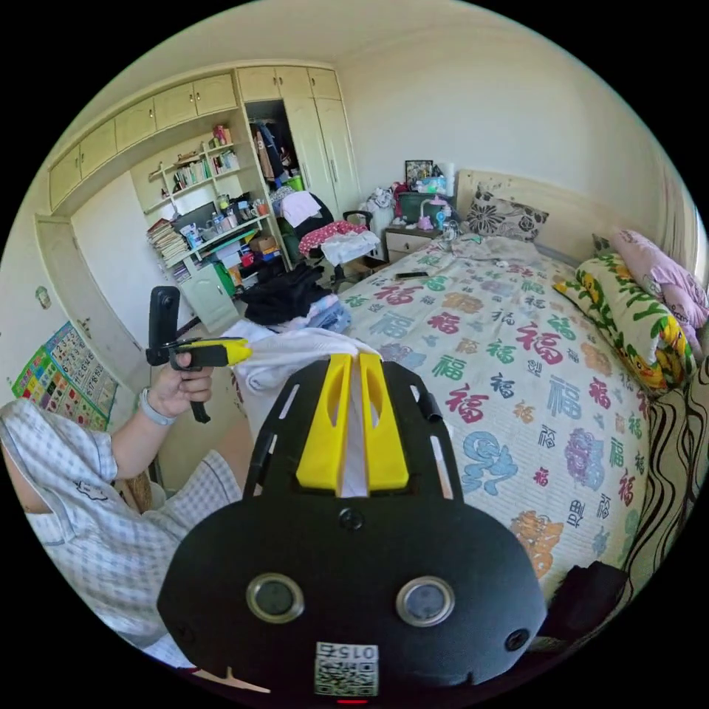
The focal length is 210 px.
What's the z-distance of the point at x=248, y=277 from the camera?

214.5 centimeters

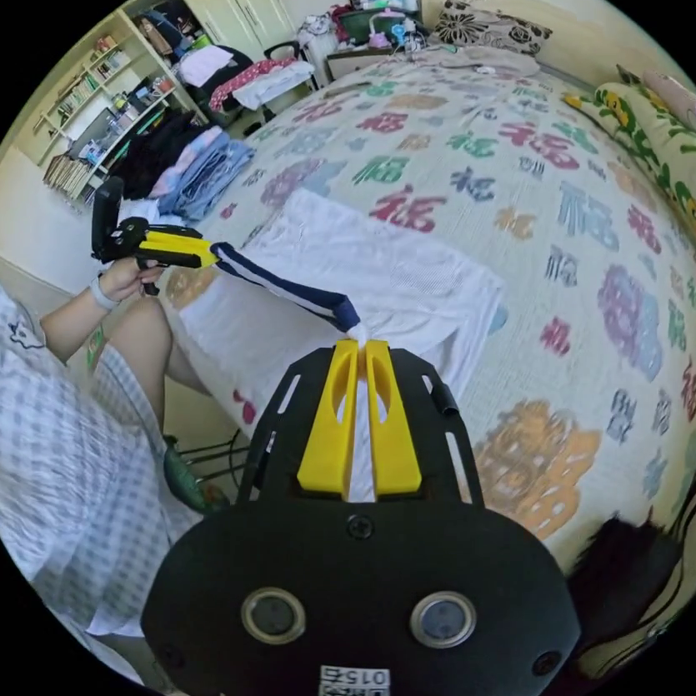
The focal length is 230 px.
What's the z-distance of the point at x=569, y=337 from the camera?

20.3 centimeters

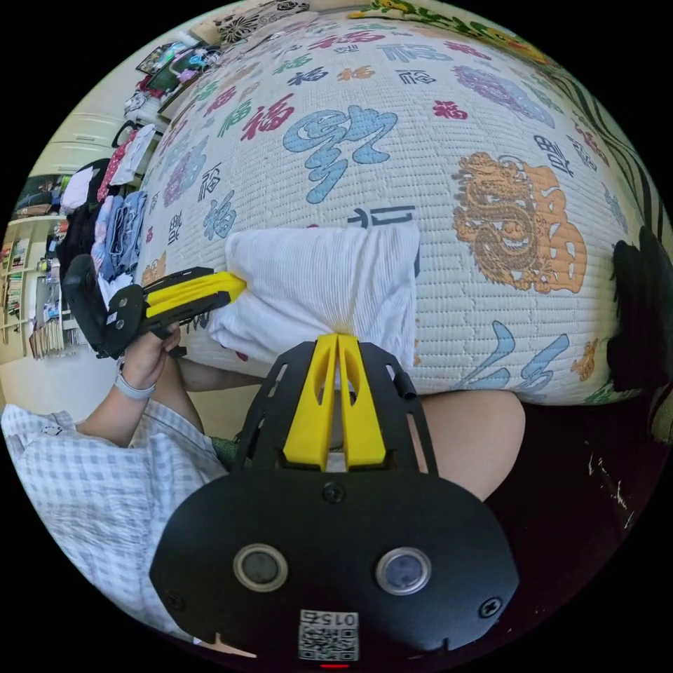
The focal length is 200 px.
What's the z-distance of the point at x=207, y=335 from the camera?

25.9 centimeters

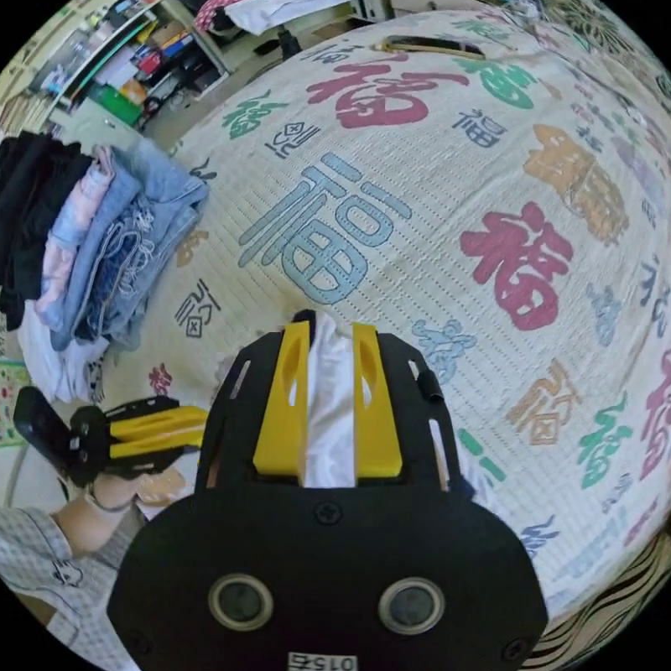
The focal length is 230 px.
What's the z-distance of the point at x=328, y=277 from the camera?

20.6 centimeters

